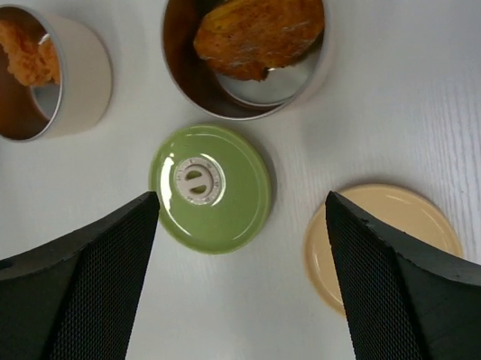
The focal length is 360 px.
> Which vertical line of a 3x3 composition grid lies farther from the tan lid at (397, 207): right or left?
Left.
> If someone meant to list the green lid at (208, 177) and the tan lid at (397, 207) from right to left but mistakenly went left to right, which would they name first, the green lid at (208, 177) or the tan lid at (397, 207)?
The green lid.
